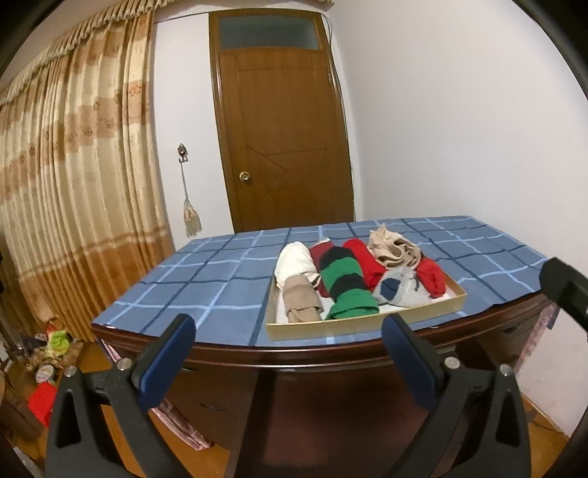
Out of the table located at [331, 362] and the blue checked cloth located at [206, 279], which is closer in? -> The table
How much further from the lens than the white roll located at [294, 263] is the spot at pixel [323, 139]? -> 105 centimetres
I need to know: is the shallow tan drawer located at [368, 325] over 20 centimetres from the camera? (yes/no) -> Yes
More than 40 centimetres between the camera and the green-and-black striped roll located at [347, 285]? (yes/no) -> No
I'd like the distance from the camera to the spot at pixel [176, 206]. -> 132 centimetres
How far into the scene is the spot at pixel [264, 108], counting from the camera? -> 126 centimetres
